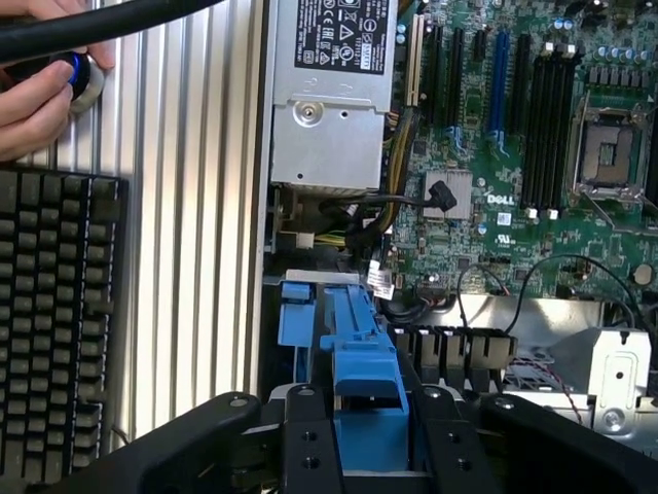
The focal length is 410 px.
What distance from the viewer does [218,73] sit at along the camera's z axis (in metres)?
0.389

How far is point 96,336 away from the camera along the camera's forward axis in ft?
1.227

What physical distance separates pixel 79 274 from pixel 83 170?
0.103 m

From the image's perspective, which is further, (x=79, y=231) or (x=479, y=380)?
(x=79, y=231)

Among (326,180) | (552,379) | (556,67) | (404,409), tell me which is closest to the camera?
(404,409)

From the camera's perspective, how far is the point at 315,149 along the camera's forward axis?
0.761 feet

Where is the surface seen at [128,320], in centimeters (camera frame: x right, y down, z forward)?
(-20.4, 7.0, 40.9)

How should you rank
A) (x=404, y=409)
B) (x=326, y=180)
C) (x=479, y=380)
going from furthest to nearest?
(x=479, y=380) > (x=326, y=180) > (x=404, y=409)

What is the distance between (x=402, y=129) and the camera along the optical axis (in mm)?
297

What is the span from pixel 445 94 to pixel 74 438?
1.573ft

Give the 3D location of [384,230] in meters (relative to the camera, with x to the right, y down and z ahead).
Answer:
(0.043, -0.017, 0.318)

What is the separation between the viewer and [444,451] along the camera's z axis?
0.083 metres

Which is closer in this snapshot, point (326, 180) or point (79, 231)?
point (326, 180)

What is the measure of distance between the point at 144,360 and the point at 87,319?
74 mm

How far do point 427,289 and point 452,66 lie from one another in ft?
0.691

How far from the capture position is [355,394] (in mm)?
111

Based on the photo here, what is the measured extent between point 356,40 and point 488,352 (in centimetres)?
25.0

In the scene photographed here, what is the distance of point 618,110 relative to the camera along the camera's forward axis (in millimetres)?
387

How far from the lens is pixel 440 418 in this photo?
0.098 metres

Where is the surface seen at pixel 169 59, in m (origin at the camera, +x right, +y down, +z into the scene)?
(-0.154, -0.185, 0.386)

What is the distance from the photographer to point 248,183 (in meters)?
0.401

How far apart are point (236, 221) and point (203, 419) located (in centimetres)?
32.1

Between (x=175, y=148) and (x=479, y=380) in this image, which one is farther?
(x=175, y=148)
